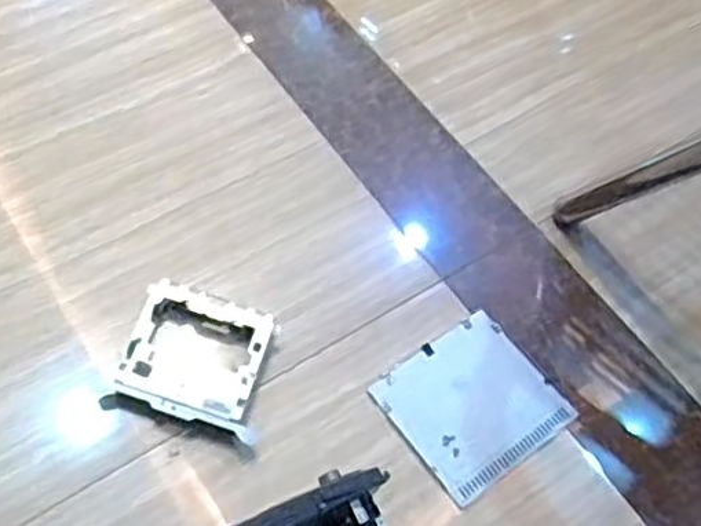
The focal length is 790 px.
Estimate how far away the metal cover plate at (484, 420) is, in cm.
86.9
